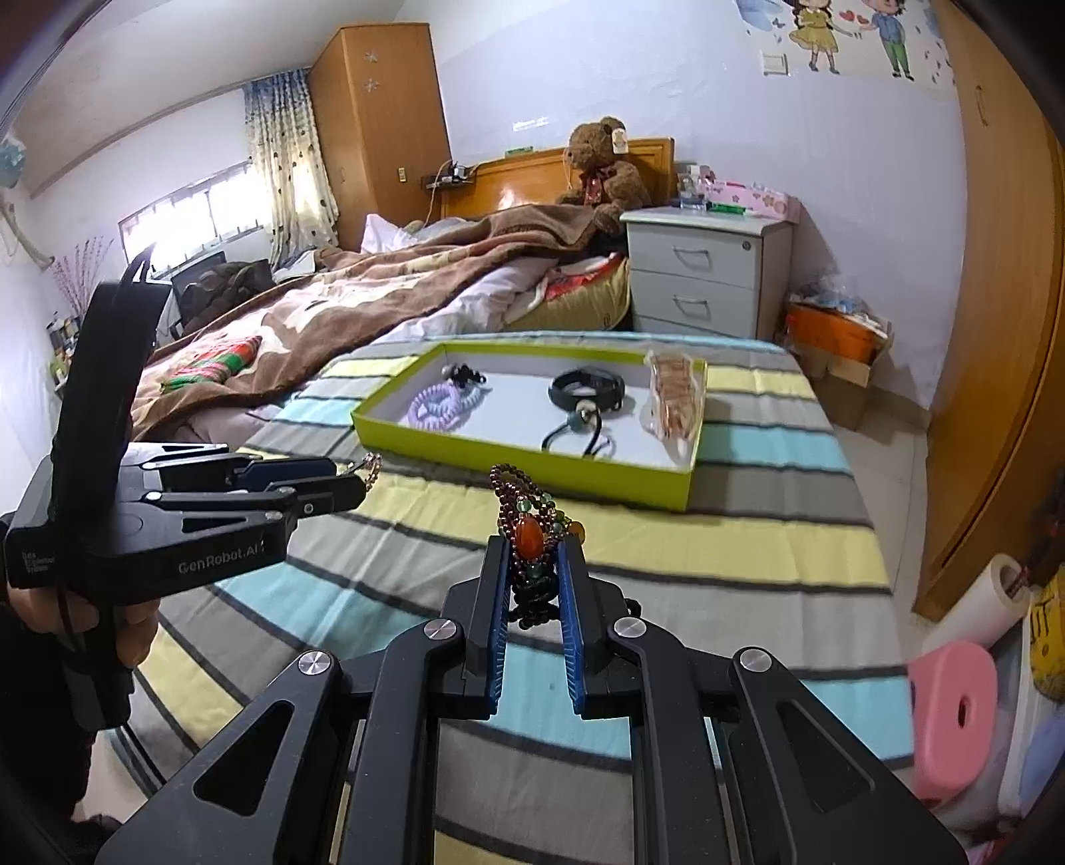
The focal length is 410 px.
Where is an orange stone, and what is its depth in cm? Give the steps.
Location: (526, 533)
Edge pixels: (526, 514), (531, 560)
Apparent span = √((531 - 526)² + (560 - 514)²) = 46 px
True span ≈ 1.4 cm
Depth = focal length · true span / apparent span = 410 · 1.4 / 46 = 12.5 cm
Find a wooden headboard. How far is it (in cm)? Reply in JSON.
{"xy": [534, 178], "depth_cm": 158.9}
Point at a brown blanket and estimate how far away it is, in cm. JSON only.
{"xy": [312, 319], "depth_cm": 89.5}
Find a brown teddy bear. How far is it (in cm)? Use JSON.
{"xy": [612, 184], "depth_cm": 105.6}
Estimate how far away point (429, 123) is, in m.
1.80
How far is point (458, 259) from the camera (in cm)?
118.7
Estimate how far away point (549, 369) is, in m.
0.40
